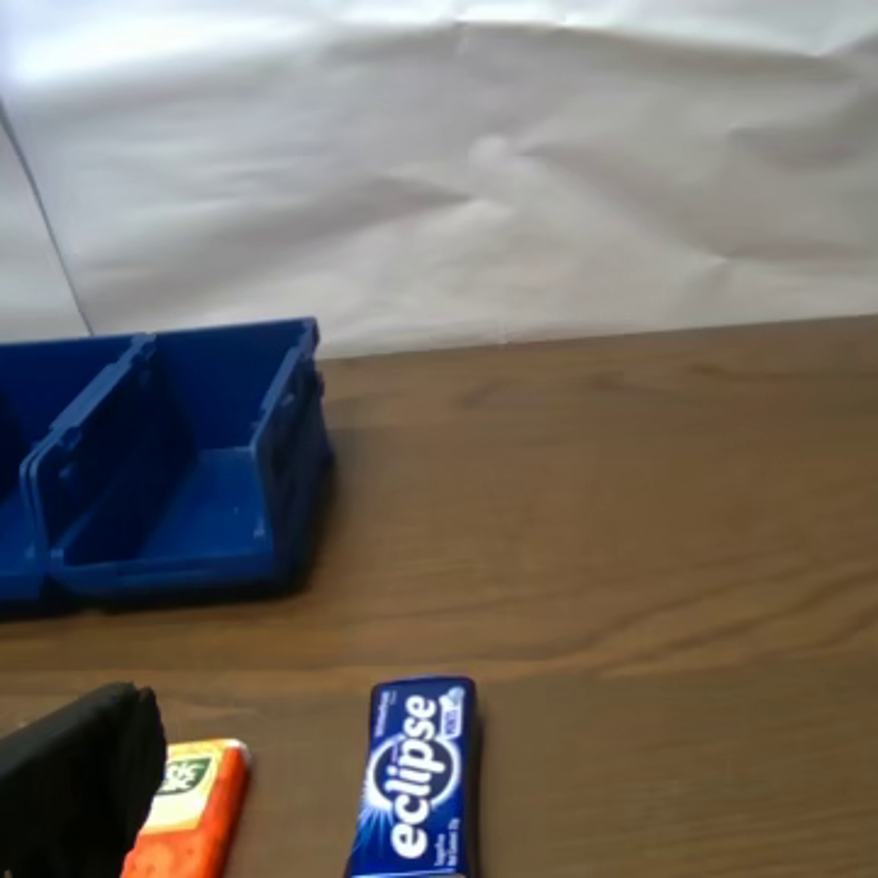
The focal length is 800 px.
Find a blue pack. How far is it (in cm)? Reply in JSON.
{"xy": [425, 742], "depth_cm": 26.3}
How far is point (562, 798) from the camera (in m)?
0.277
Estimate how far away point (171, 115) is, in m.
0.513
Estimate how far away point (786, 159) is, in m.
0.567
